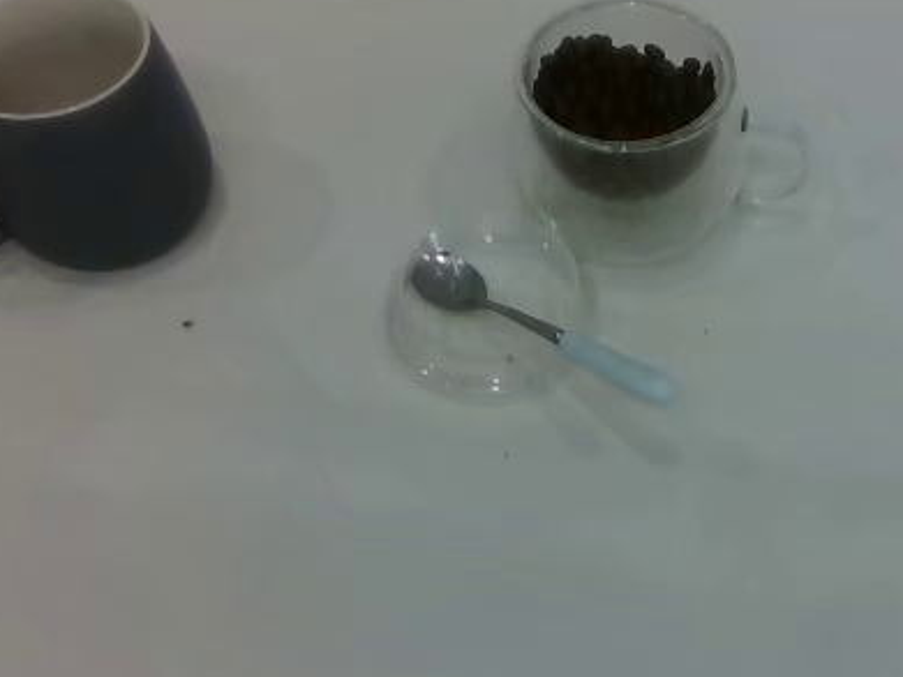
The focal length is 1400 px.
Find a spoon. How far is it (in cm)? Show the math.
Pixel: (442, 273)
Endpoints: (413, 264), (674, 394)
Apparent size = √((674 − 413)² + (394 − 264)²) = 292 px
Real size ≈ 12.4 cm
Distance = focal length × real size ÷ apparent size = 1400 × 12.4 ÷ 292 = 59.5 cm
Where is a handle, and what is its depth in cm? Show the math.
Pixel: (631, 373)
Endpoints: (559, 338), (673, 395)
Apparent size = √((673 − 559)² + (395 − 338)²) = 127 px
Real size ≈ 5.3 cm
Distance = focal length × real size ÷ apparent size = 1400 × 5.3 ÷ 127 = 58.4 cm
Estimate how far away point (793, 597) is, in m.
0.512
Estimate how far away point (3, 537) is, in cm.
51.7
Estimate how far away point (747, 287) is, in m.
0.585
